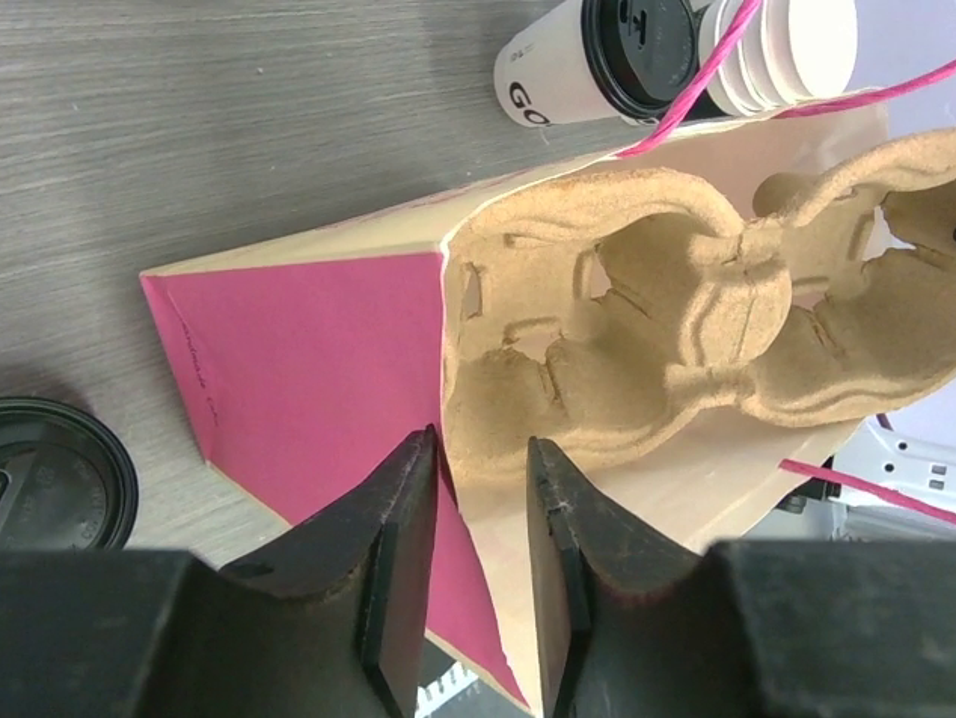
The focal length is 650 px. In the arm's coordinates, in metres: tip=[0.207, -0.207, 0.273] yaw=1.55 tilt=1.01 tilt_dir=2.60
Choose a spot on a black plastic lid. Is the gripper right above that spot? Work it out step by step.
Black plastic lid: at (638, 30)
Going straight down, the gripper lands at: (190, 381)
Gap right in the image ≈ 0.214 m
Gap up in the image ≈ 0.198 m
Image right, in the arm's axes = (cos(yaw), sin(yaw)) = (cos(1.55), sin(1.55)) = (0.021, 1.000)
Image up, in the arm's axes = (-sin(yaw), cos(yaw)) = (-1.000, 0.021)
Move = gap right · image right + gap up · image up = 0.214 · (0.021, 1.000) + 0.198 · (-1.000, 0.021) = (-0.194, 0.218) m
Target = tip + move = (0.207, -0.207) + (-0.194, 0.218) = (0.013, 0.011) m
Length of the move = √((-0.194)² + 0.218²) = 0.292 m
Lined up (within 0.02 m)? 0.292 ≥ 0.02, so no
